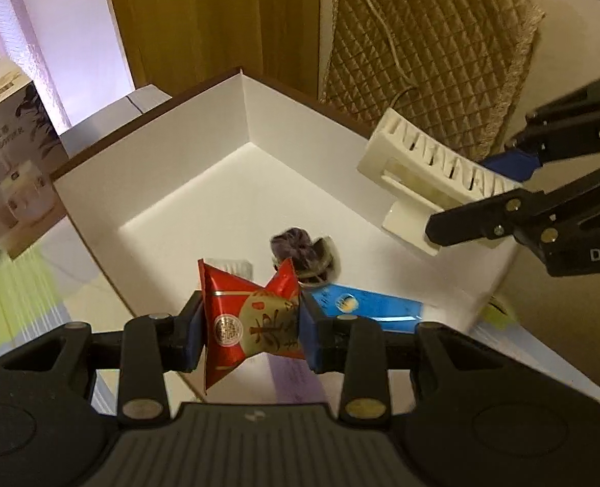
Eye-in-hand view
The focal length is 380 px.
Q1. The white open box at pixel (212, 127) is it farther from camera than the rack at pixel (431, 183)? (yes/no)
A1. yes

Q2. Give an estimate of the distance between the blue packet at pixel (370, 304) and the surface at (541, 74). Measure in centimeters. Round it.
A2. 56

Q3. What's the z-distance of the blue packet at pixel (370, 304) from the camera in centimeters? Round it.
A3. 32

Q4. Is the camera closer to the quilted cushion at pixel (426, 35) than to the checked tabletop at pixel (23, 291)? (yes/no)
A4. no

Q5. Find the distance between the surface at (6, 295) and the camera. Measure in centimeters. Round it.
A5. 33

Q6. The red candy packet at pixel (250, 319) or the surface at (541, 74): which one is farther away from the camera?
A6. surface at (541, 74)

